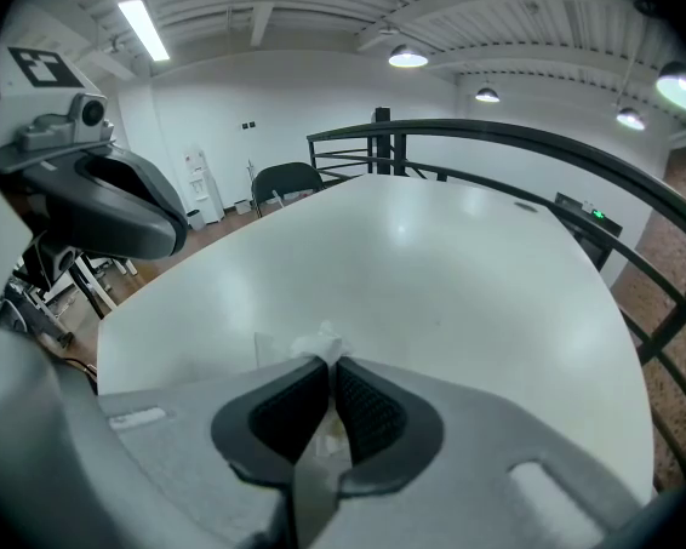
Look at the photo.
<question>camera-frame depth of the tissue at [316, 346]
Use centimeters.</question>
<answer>10.7 centimeters.</answer>
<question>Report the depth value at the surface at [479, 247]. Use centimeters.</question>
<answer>Maybe 21.8 centimeters.</answer>
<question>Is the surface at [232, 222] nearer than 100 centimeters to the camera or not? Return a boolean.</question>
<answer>False</answer>
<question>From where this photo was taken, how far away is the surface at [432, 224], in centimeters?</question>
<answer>Estimated at 27.5 centimeters.</answer>
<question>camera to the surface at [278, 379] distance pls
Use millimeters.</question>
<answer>Estimated at 78 millimeters.</answer>
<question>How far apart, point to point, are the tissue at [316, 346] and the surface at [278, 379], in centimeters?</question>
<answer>Close to 3.3 centimeters.</answer>
